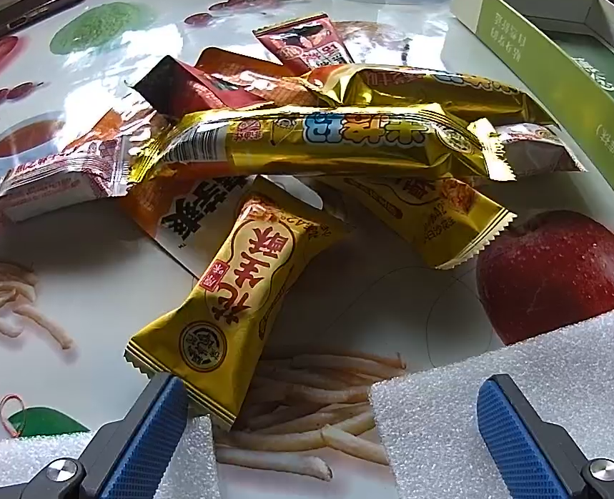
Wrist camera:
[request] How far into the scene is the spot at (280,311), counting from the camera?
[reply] 0.140 m
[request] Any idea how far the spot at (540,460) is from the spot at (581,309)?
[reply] 0.089 m
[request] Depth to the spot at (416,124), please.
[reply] 0.127 m
